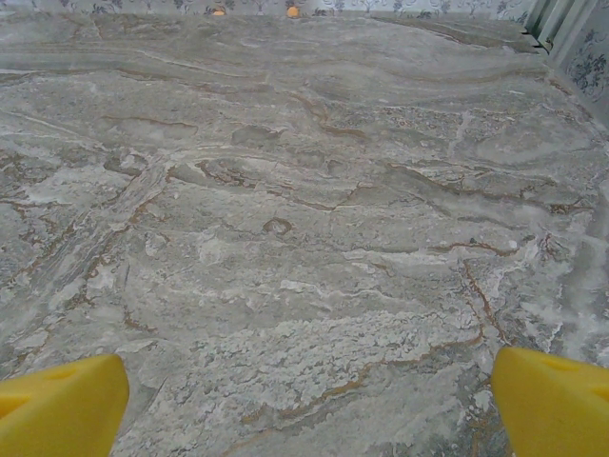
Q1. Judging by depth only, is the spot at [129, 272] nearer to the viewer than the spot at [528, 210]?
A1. yes

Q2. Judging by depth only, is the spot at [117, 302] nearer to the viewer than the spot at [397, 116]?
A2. yes

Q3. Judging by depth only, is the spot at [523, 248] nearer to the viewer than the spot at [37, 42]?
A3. yes

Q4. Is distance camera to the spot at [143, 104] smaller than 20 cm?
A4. no

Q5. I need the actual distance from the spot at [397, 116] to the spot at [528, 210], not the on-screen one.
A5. 10.7 cm

